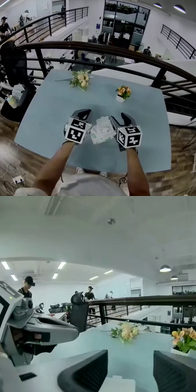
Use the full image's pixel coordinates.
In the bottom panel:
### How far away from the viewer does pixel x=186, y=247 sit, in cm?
I'd estimate 239.9 centimetres.

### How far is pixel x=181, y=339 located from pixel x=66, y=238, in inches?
The distance is about 121.5 inches.

